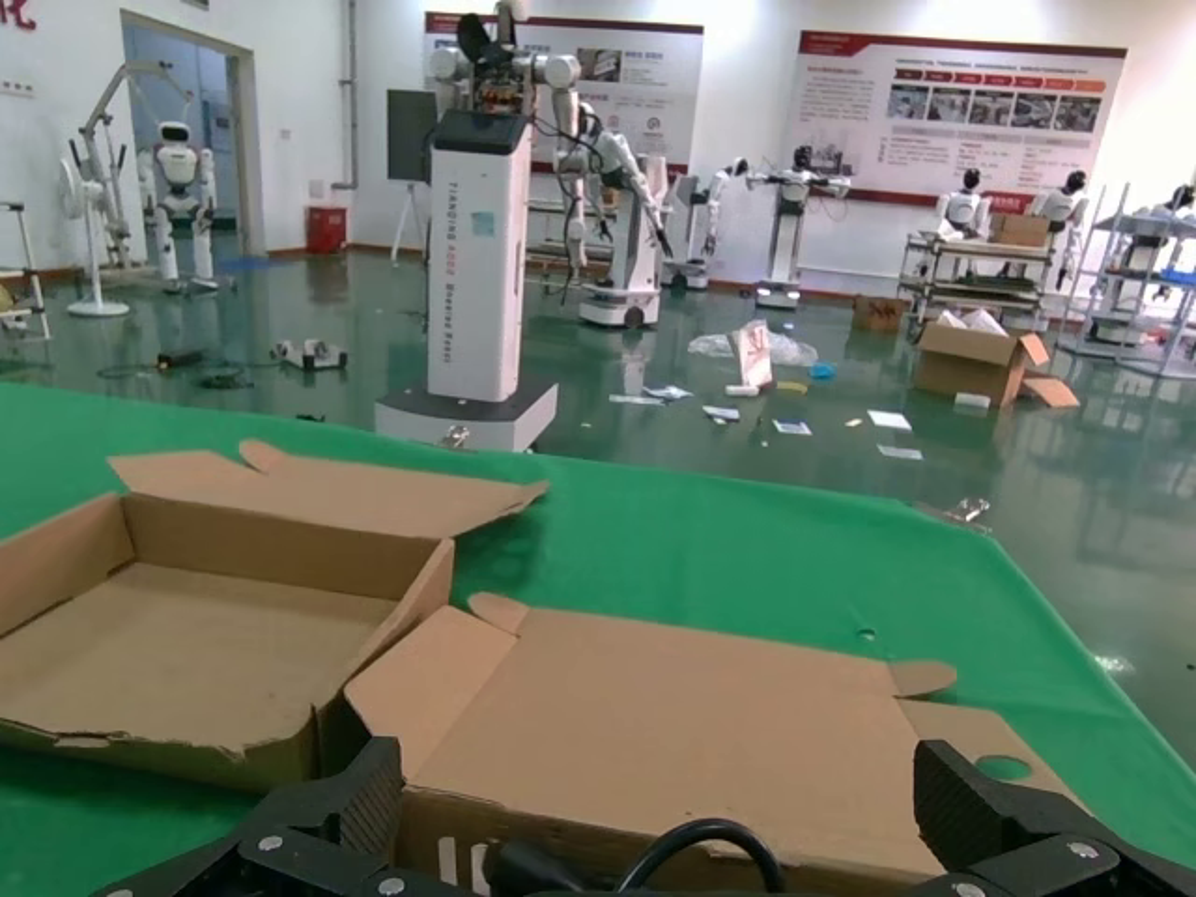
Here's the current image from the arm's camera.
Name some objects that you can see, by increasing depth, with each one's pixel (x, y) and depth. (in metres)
- cardboard box on floor: [587, 739]; 0.341 m
- cardboard box on floor: [210, 619]; 0.466 m
- white humanoid robot: [488, 88]; 2.539 m
- metal cart: [15, 318]; 4.127 m
- cardboard box on floor: [952, 361]; 4.528 m
- clear plastic bag: [783, 350]; 4.920 m
- white standing fan: [79, 197]; 4.947 m
- white humanoid robot: [189, 172]; 5.235 m
- white humanoid robot: [628, 296]; 5.546 m
- white humanoid robot: [1066, 206]; 5.750 m
- metal cart: [939, 283]; 5.895 m
- cardboard box on floor: [1006, 228]; 5.947 m
- white humanoid robot: [963, 213]; 6.017 m
- wall poster: [903, 118]; 6.182 m
- cardboard box on floor: [869, 313]; 6.250 m
- wall poster: [641, 79]; 6.542 m
- white humanoid robot: [782, 286]; 6.678 m
- red bin: [326, 227]; 6.737 m
- white humanoid robot: [690, 271]; 6.856 m

